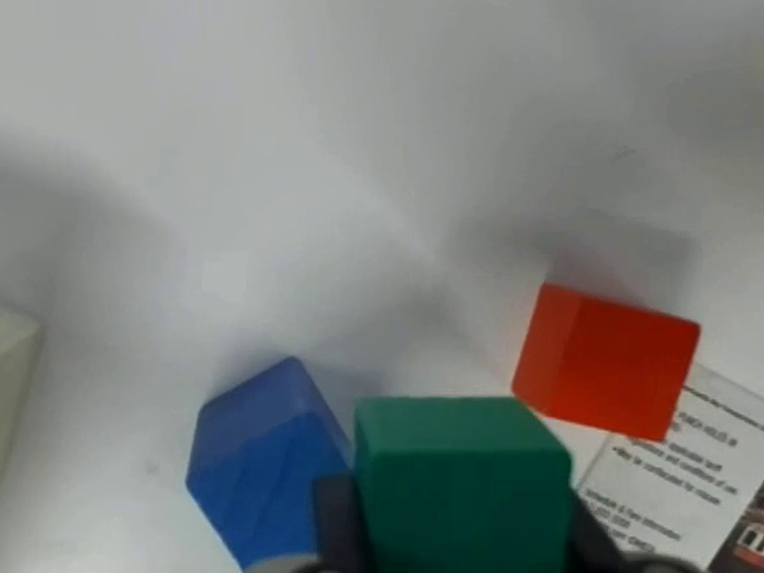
**Question:** Toward which side of the image, left or right, must the red block near x=611, y=365 move to be horizontally centred? Return JSON.
**Answer:** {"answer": "left"}

**Question:** Is the red block near x=611, y=365 too wide to fit between the fingers when they open to 0.024 m? Return JSON.
**Answer:** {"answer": true}

**Question:** Suppose the red block near x=611, y=365 doesn't move. Would the green square have to travel farther from the camera or closer to the camera to reach it? Return JSON.
**Answer:** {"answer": "farther"}

**Question:** Judging by the photo, is the green square more to the left or more to the right than the blue block near x=266, y=465? Return JSON.
**Answer:** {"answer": "right"}

